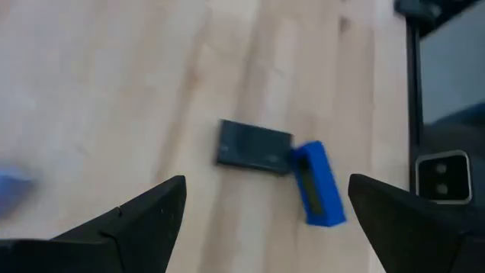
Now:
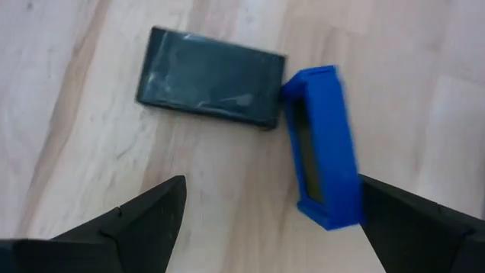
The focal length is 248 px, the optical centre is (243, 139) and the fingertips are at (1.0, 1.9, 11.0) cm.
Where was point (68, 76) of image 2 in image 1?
[167, 146]
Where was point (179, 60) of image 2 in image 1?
[238, 138]
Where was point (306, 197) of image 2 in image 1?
[308, 213]
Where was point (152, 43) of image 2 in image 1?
[223, 129]
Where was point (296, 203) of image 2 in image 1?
[303, 219]
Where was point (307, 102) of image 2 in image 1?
[308, 159]
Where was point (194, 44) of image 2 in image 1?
[246, 129]
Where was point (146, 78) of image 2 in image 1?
[221, 148]
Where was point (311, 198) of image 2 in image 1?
[314, 212]
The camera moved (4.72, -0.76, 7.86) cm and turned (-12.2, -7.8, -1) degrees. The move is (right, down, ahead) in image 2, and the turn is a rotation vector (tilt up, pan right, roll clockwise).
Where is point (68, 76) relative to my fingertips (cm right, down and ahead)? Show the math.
In image 1: (167, 146)
Lens distortion: small
Corrected for the turn = (167, 146) rotated by (12.2, 7.8, 1) degrees = (202, 92)
Disparity in x = 202 − 68 = 134 px
Pixels from centre = 202 − 243 = -41 px
Depth = (focal length × move right − pixels from centre × move ahead) ÷ disparity = (248 × 4.72 − (-41) × 7.86) ÷ 134 = (1170.56 − (-322.26)) ÷ 134 = 1492.82 ÷ 134 = 11.1 cm
Right of the camera ≈ -8.0 cm
Down from the camera ≈ -2.9 cm
Offset = (right, down, depth) − fingertips = (-8.0, -2.9, 11.1) − (1.0, 1.9, 11.0) = (-9.0, -4.8, 0.1) cm
If I closed now, would that point be between the fingertips? no
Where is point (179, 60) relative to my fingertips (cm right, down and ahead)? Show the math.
In image 1: (238, 138)
Lens distortion: small
Corrected for the turn = (238, 138) rotated by (12.2, 7.8, 1) degrees = (273, 84)
Disparity in x = 273 − 179 = 94 px
Pixels from centre = 273 − 243 = 30 px
Depth = (focal length × move right − pixels from centre × move ahead) ÷ disparity = (248 × 4.72 − 30 × 7.86) ÷ 94 = (1170.56 − 235.8) ÷ 94 = 934.76 ÷ 94 = 9.9 cm
Right of the camera = (x − centre x) × depth ÷ focal length = (179 − 243) × 9.9 ÷ 248 = -2.6 cm
Down from the camera = (y − centre y) × depth ÷ focal length = (60 − 139) × 9.9 ÷ 248 = -3.2 cm
Offset = (right, down, depth) − fingertips = (-2.6, -3.2, 9.9) − (1.0, 1.9, 11.0) = (-3.6, -5.1, -1.1) cm
If I closed now, would that point be between the fingertips? no
